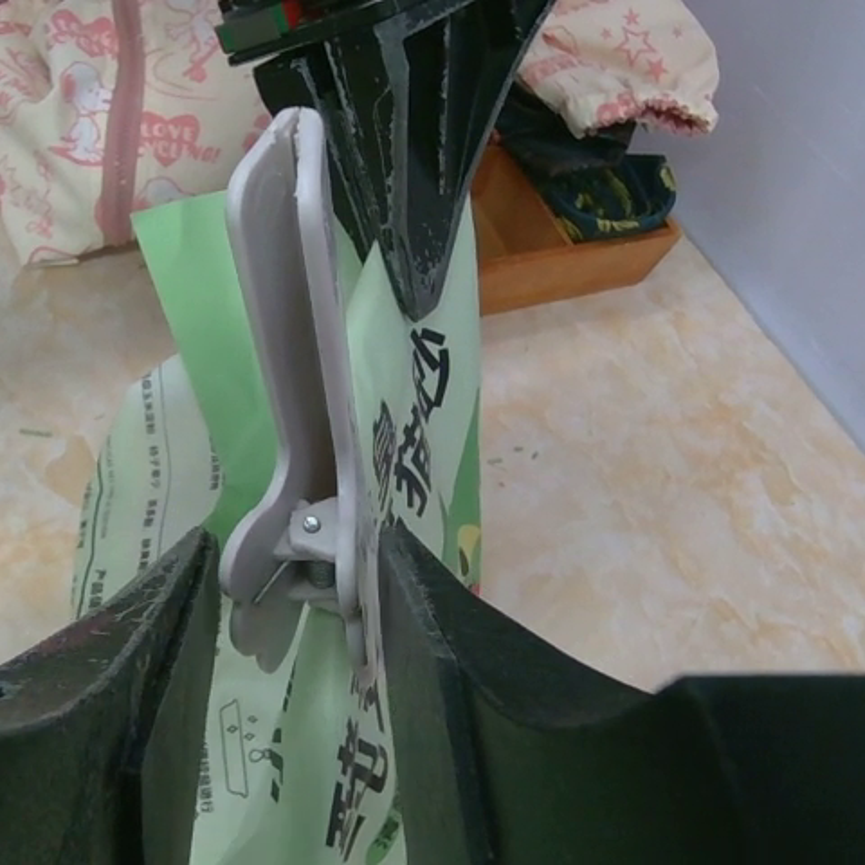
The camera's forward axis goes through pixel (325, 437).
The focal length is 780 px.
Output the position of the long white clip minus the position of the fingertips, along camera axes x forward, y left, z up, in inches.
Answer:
[-0.1, 0.0, -0.1]
